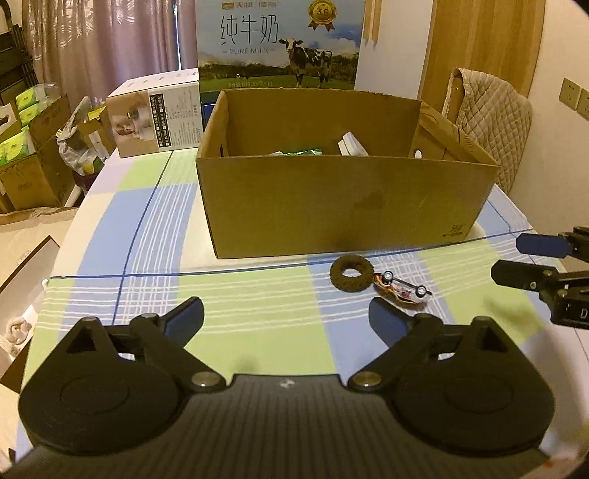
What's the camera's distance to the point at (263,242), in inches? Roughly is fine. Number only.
11
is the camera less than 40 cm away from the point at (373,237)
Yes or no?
Yes
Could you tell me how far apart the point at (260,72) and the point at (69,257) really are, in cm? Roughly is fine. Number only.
40
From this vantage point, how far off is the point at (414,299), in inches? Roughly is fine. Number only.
10
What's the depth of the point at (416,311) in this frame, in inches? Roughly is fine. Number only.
10
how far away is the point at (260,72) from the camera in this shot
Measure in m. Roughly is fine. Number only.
0.39
